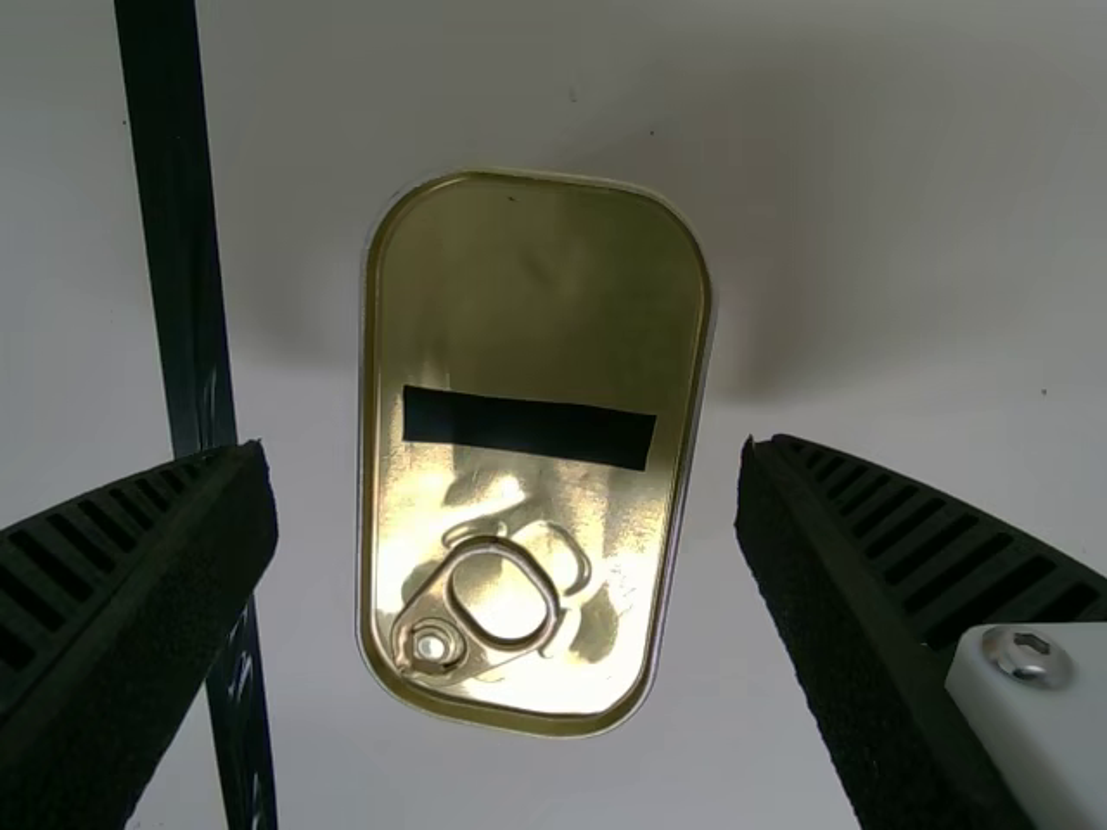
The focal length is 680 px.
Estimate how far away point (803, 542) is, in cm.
8.9
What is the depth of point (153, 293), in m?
0.167
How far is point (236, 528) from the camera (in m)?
0.103
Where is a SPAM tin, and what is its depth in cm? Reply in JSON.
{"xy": [533, 310], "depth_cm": 11.2}
